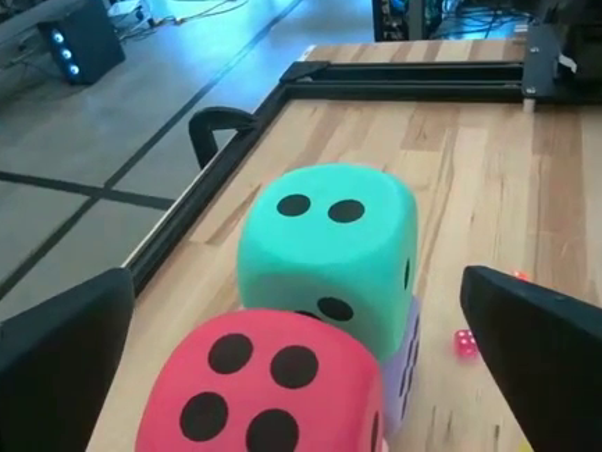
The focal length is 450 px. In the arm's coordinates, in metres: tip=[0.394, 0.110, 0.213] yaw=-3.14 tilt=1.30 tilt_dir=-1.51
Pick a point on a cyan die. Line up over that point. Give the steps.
Cyan die: pixel (330, 237)
Going straight down, the gripper lands at: (338, 418)
Gap right in the picture ≈ 0.008 m
Gap up in the picture ≈ 0.081 m
Picture right, in the arm's axes = (cos(yaw), sin(yaw)) = (cos(-3.14), sin(-3.14)) = (-1.000, -0.002)
Picture up, in the arm's axes = (-sin(yaw), cos(yaw)) = (0.002, -1.000)
Move = gap right * picture right + gap up * picture up = 0.008 * (-1.000, -0.002) + 0.081 * (0.002, -1.000) = (-0.008, -0.081) m
Target = tip + move = (0.394, 0.110) + (-0.008, -0.081) = (0.386, 0.029) m
Distance to move = sqrt((-0.008)^2 + (-0.081)^2) = 0.081 m
Lined up before moving (within 0.02 m)? 0.081 >= 0.02, so no
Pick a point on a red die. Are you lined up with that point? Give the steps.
Red die: pixel (270, 383)
Going straight down, the gripper lands at: (338, 418)
Gap right in the picture ≈ -0.022 m
Gap up in the picture ≈ 0.014 m
Picture right, in the arm's axes = (cos(yaw), sin(yaw)) = (cos(-3.14), sin(-3.14)) = (-1.000, -0.002)
Picture up, in the arm's axes = (-sin(yaw), cos(yaw)) = (0.002, -1.000)
Move = gap right * picture right + gap up * picture up = -0.022 * (-1.000, -0.002) + 0.014 * (0.002, -1.000) = (0.022, -0.014) m
Target = tip + move = (0.394, 0.110) + (0.022, -0.014) = (0.416, 0.096) m
Distance to move = sqrt(0.022^2 + (-0.014)^2) = 0.026 m
Lined up (within 0.02 m)? 0.026 >= 0.02, so no
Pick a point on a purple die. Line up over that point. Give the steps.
Purple die: pixel (396, 367)
Going straight down, the gripper lands at: (338, 418)
Gap right in the picture ≈ 0.030 m
Gap up in the picture ≈ 0.068 m
Picture right, in the arm's axes = (cos(yaw), sin(yaw)) = (cos(-3.14), sin(-3.14)) = (-1.000, -0.002)
Picture up, in the arm's axes = (-sin(yaw), cos(yaw)) = (0.002, -1.000)
Move = gap right * picture right + gap up * picture up = 0.030 * (-1.000, -0.002) + 0.068 * (0.002, -1.000) = (-0.030, -0.068) m
Target = tip + move = (0.394, 0.110) + (-0.030, -0.068) = (0.364, 0.042) m
Distance to move = sqrt((-0.030)^2 + (-0.068)^2) = 0.074 m
Lined up before moving (within 0.02 m)? 0.074 >= 0.02, so no
